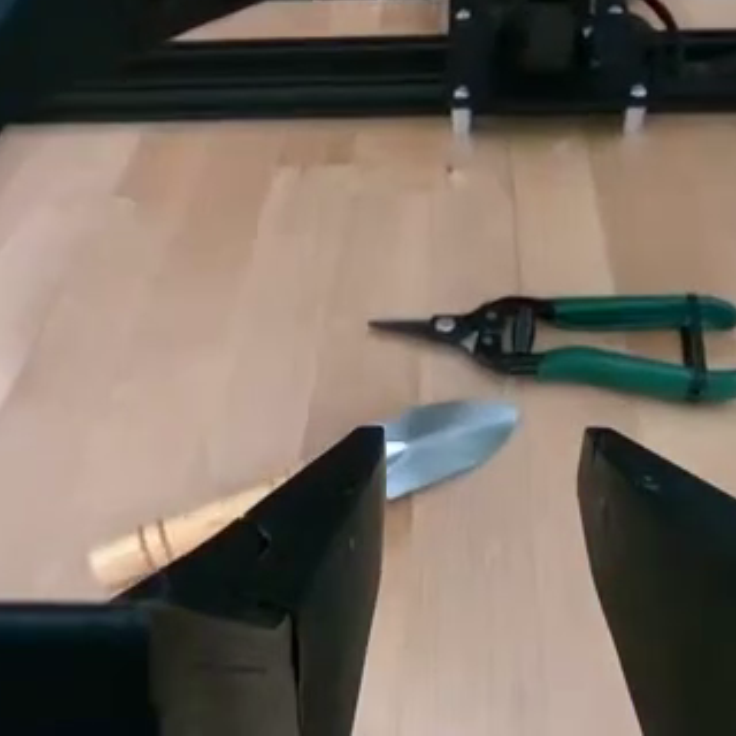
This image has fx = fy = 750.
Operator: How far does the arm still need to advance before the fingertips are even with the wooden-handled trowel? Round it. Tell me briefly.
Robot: It's 0.18 m.
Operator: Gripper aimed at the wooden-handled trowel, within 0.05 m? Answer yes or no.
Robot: No.
